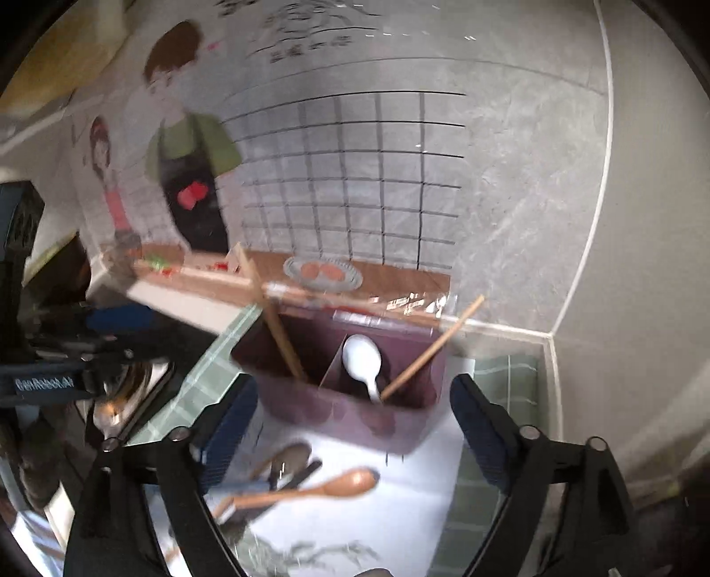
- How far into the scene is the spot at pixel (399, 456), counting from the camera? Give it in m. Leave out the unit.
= 0.248
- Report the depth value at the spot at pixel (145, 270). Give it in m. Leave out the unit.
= 0.561
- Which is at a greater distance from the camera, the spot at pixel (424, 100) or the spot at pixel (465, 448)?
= spot at pixel (465, 448)
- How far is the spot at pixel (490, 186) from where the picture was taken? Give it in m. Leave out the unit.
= 0.215
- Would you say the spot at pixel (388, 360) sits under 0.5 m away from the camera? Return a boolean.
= True
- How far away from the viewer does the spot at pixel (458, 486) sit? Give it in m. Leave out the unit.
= 0.210
